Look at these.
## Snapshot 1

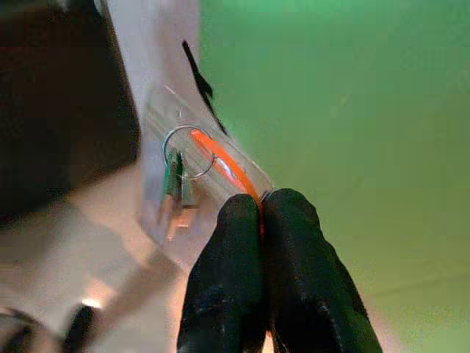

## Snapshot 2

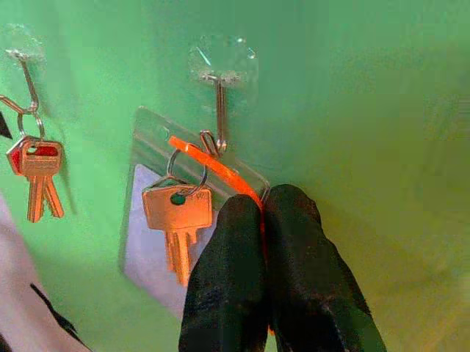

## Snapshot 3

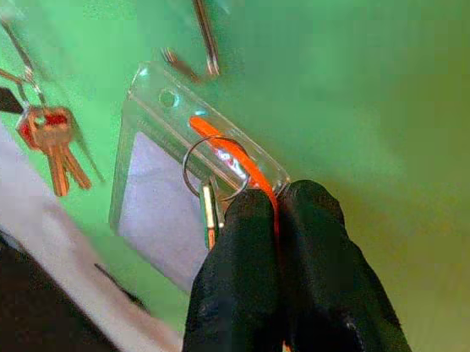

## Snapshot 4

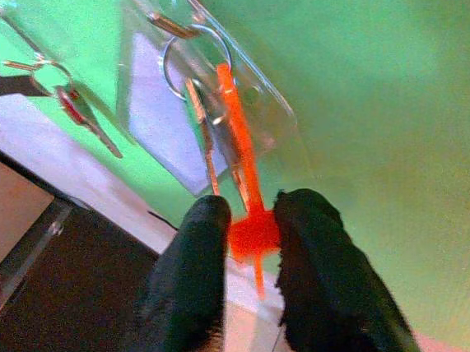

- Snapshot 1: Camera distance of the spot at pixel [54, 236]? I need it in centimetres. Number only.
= 82.7
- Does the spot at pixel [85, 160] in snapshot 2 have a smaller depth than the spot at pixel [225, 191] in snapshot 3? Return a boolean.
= False
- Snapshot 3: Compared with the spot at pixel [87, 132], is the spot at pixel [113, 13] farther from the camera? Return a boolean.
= False
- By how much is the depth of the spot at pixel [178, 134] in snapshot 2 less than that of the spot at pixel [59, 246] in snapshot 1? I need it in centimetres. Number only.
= 70.6
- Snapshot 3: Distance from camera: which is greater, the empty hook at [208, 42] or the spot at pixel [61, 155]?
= spot at pixel [61, 155]
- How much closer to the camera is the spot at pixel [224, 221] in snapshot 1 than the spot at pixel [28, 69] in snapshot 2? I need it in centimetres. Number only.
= 7.5
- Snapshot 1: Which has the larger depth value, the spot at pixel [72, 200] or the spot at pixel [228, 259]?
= spot at pixel [72, 200]
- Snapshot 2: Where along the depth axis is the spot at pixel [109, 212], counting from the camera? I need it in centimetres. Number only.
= 17.6
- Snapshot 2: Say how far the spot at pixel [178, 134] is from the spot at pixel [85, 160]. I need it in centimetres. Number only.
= 7.8
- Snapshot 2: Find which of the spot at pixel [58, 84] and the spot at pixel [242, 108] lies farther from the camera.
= spot at pixel [58, 84]
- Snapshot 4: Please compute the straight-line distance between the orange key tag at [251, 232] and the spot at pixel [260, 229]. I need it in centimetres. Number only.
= 0.3
